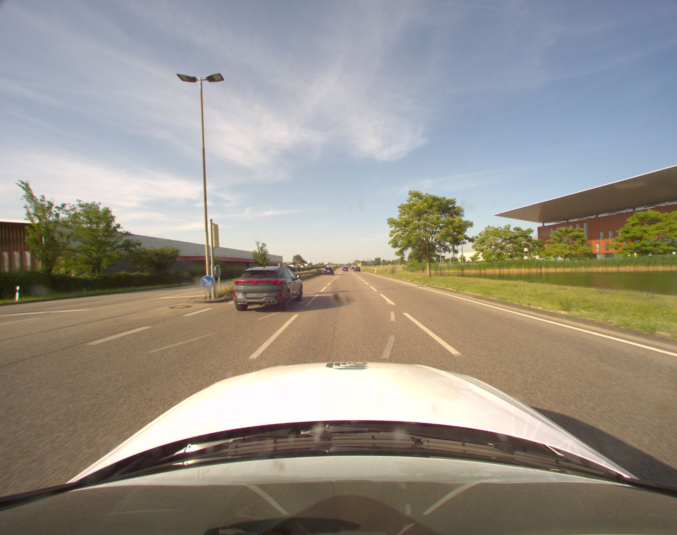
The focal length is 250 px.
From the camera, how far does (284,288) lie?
8.58 metres

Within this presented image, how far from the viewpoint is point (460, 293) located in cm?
1334

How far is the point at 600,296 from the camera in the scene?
514 inches

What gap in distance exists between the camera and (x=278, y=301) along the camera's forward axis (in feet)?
25.2

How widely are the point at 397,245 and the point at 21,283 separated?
128ft

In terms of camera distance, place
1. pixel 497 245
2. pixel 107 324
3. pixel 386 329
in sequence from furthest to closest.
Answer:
pixel 497 245, pixel 107 324, pixel 386 329

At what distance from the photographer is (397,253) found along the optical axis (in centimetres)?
3773

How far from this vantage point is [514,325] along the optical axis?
640cm

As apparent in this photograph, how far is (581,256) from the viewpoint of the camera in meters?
55.2

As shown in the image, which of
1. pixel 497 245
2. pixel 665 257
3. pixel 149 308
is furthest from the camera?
pixel 497 245

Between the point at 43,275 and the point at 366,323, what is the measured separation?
3586cm

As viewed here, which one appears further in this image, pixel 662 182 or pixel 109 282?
pixel 662 182

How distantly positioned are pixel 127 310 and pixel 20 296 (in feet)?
66.1

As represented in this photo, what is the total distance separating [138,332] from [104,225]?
1414 inches

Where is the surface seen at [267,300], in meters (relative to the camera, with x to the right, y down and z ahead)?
(-2.22, 0.99, 7.43)

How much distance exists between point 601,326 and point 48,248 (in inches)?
1646

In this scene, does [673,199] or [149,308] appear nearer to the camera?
[149,308]

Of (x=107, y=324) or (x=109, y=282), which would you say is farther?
(x=109, y=282)

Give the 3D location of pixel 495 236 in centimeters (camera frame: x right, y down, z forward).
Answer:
(3713, -700, 6177)

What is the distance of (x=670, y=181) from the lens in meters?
63.5

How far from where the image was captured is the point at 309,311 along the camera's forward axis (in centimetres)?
900

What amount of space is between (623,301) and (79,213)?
49055 mm

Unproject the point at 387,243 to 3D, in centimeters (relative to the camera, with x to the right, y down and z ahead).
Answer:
(649, -321, 3693)
